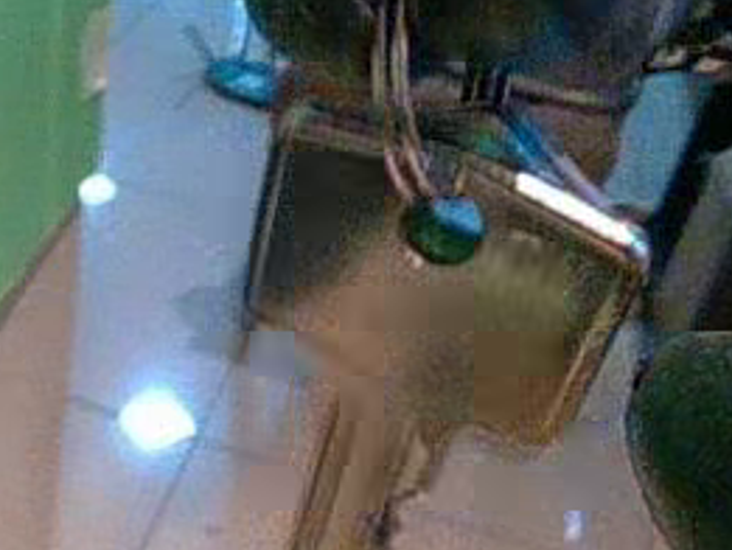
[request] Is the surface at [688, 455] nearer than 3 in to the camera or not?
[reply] no
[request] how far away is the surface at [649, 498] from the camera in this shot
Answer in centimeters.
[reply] 10.7 cm
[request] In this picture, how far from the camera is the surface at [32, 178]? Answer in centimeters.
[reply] 50.5 cm
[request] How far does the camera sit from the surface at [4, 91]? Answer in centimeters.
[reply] 44.3 cm
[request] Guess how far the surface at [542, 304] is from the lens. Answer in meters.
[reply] 0.134 m
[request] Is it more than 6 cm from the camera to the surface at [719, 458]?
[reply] yes
